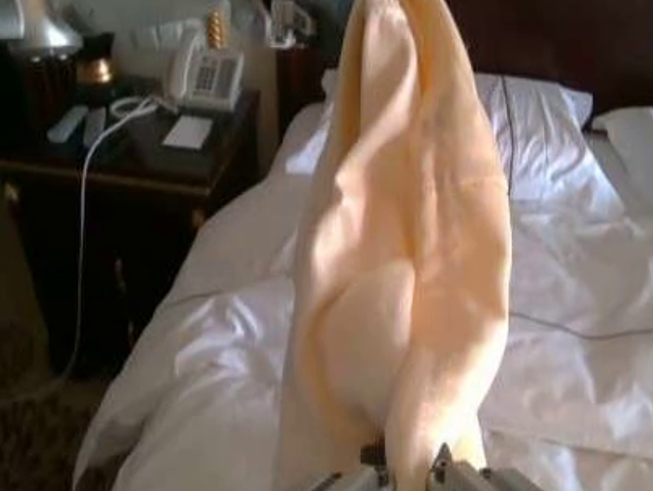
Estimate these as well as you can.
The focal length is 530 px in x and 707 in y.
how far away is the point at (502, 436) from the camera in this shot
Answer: Maybe 75.4 cm.
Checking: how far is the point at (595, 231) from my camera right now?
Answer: I'd estimate 103.3 cm.
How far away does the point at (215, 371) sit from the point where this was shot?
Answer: I'd estimate 83.6 cm.
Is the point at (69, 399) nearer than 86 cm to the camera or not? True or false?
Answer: False
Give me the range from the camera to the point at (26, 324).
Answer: Its depth is about 176.1 cm.
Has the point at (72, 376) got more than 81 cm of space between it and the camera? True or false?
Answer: True
